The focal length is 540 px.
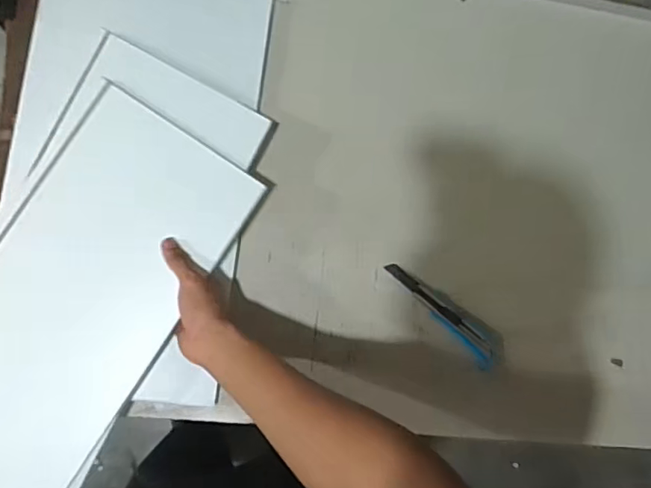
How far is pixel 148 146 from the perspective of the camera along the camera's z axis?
2.183 feet

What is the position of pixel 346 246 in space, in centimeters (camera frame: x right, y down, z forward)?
(3.0, 0.8, 76.7)

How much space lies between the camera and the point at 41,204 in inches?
25.66

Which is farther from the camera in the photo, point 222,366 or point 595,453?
point 595,453

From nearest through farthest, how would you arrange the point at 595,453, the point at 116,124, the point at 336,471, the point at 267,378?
the point at 336,471 < the point at 267,378 < the point at 116,124 < the point at 595,453

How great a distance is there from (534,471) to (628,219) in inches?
38.45

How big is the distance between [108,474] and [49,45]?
661 millimetres

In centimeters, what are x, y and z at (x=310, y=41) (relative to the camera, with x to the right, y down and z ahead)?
(-2.0, -29.1, 83.3)

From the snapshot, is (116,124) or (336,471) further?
(116,124)

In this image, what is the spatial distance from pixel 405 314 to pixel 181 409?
0.33 m

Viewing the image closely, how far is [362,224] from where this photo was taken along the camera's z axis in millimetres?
780

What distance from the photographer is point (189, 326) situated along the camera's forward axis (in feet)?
2.01

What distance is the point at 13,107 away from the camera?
0.70 meters

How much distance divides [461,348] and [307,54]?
1.604 feet

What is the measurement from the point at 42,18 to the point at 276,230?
1.246ft

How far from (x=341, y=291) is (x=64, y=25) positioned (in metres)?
0.48

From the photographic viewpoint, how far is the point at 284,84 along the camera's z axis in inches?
33.16

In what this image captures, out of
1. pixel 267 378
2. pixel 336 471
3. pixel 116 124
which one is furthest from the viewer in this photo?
pixel 116 124

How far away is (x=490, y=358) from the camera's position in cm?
74.2

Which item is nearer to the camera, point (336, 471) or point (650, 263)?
point (336, 471)

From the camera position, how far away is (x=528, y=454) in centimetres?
151.9

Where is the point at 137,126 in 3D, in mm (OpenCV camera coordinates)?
(-223, -135, 669)

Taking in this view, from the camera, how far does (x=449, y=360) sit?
0.76 metres
